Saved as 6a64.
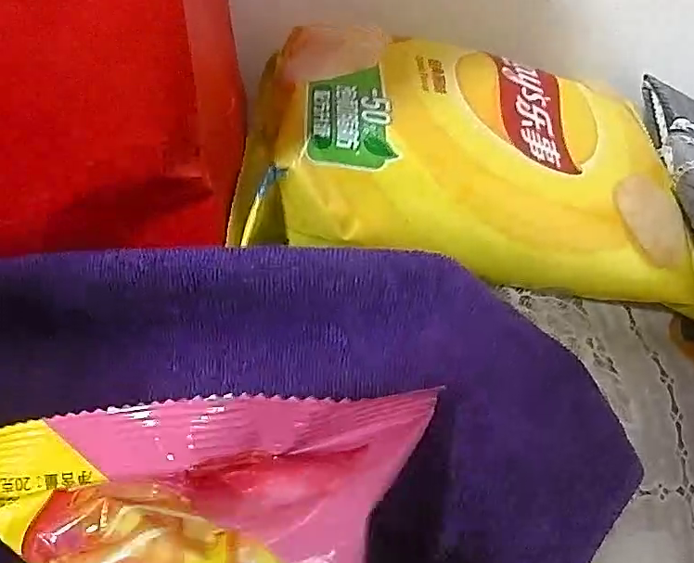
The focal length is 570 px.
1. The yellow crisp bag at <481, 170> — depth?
about 186 mm
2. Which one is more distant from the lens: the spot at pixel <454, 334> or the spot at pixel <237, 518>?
the spot at pixel <454, 334>
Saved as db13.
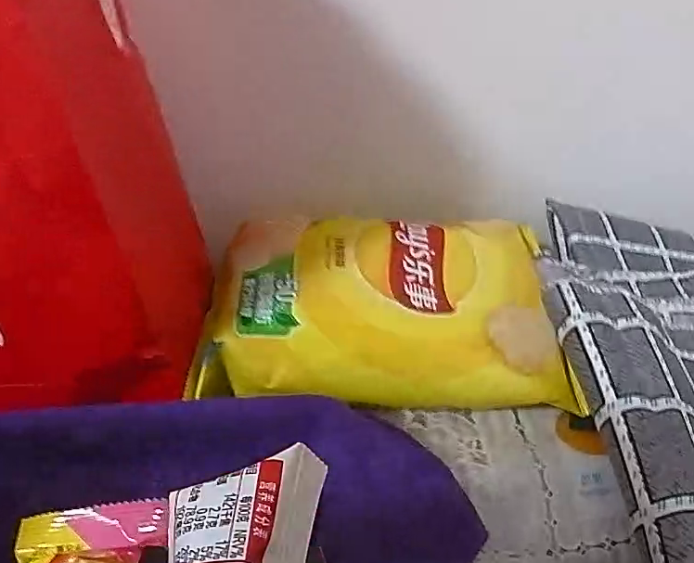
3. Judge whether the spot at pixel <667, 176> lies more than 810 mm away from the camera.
nope
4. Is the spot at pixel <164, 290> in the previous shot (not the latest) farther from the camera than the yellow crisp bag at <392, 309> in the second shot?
nope
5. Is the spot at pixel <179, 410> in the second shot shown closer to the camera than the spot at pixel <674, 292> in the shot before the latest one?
nope
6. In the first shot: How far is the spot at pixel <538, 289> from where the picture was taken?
about 201 mm
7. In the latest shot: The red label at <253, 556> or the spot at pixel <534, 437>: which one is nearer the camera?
the red label at <253, 556>
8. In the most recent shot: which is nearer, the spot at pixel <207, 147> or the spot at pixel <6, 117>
the spot at pixel <6, 117>
